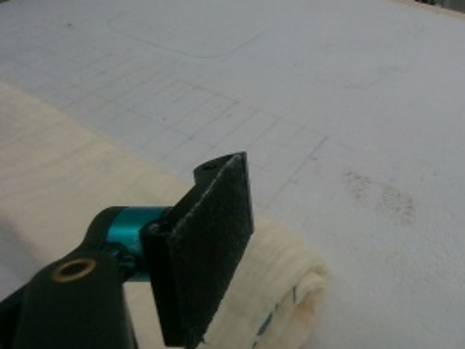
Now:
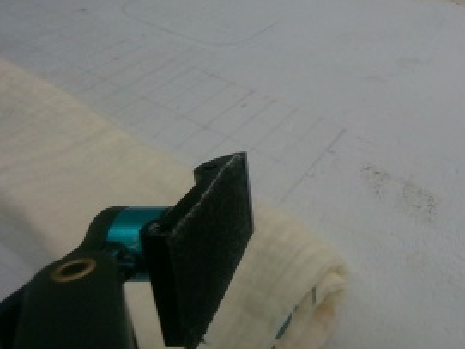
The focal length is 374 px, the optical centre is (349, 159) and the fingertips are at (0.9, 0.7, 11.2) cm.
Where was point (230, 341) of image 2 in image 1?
[214, 339]
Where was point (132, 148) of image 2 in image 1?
[119, 160]
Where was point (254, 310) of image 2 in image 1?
[237, 309]
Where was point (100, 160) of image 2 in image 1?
[87, 172]
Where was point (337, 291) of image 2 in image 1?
[317, 290]
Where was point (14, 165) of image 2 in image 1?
[2, 179]
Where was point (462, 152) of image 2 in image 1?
[440, 155]
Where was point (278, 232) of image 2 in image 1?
[261, 236]
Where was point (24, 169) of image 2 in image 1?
[12, 182]
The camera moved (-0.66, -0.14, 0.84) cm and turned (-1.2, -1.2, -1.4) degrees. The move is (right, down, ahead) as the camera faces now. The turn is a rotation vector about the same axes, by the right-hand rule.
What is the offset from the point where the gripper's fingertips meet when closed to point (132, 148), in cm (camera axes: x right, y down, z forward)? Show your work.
Same point in image 1: (119, 160)
Lens distortion: small
Corrected for the turn = (119, 160) rotated by (1.2, 1.2, 1.4) degrees = (130, 147)
Disparity in x = 130 − 132 = -2 px, too small to triangulate
Estimated depth ≈ 19.8 cm
Right of the camera = (x − centre x) × depth ÷ focal length = (132 − 349) × 19.8 ÷ 374 = -11.5 cm
Down from the camera = (y − centre y) × depth ÷ focal length = (148 − 159) × 19.8 ÷ 374 = -0.6 cm
From the fingertips = (right, down, depth) − fingertips = (-11.5, -0.6, 19.8) − (0.9, 0.7, 11.2) = (-12.4, -1.3, 8.6) cm
Between the fingers? no
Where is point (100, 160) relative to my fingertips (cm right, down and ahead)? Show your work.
Same point in image 1: (87, 172)
Lens distortion: small
Corrected for the turn = (87, 172) rotated by (1.2, 1.2, 1.4) degrees = (98, 158)
Disparity in x = 98 − 100 = -2 px, too small to triangulate
Estimated depth ≈ 18.9 cm
Right of the camera = (x − centre x) × depth ÷ focal length = (100 − 349) × 18.9 ÷ 374 = -12.6 cm
Down from the camera = (y − centre y) × depth ÷ focal length = (160 − 159) × 18.9 ÷ 374 = 0.1 cm
From the fingertips = (right, down, depth) − fingertips = (-12.6, 0.1, 18.9) − (0.9, 0.7, 11.2) = (-13.5, -0.6, 7.7) cm
Between the fingers? no
